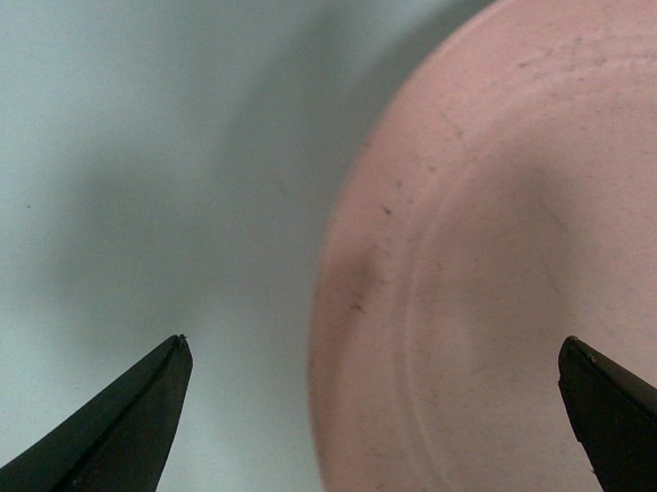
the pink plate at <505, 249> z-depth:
5.6 inches
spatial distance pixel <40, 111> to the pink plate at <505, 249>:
6.0 inches
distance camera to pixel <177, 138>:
5.6 inches
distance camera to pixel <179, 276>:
5.6 inches
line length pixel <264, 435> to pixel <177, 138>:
3.9 inches
